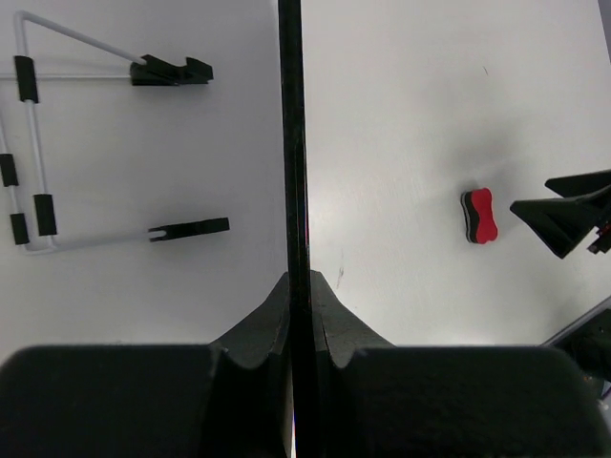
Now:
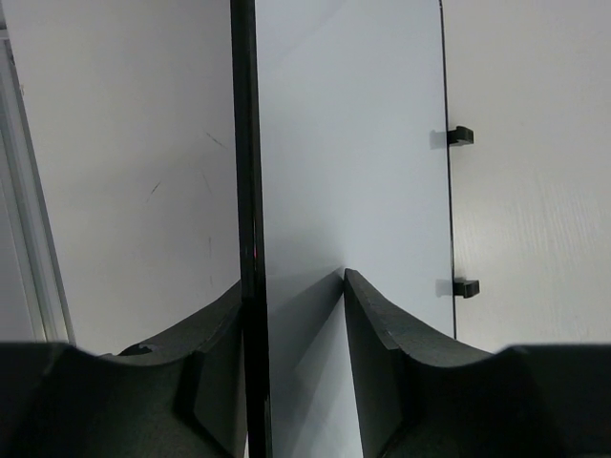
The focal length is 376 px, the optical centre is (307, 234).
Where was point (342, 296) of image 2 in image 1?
moved
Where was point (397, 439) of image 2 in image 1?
on the gripper
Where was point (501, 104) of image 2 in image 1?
[241, 42]
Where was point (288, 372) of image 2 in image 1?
moved
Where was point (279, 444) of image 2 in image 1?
moved
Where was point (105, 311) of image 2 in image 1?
out of view
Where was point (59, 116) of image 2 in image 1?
out of view
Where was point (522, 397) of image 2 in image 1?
on the gripper
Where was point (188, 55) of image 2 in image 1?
out of view
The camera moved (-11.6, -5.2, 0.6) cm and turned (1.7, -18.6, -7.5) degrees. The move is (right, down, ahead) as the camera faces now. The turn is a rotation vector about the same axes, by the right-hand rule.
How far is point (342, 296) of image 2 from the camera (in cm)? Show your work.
Same point in image 1: it moved, so can't triangulate
Depth ~ 13.9 cm
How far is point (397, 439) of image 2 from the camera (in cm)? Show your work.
Same point in image 1: it moves with the camera, so can't triangulate
Depth ~ 6.9 cm
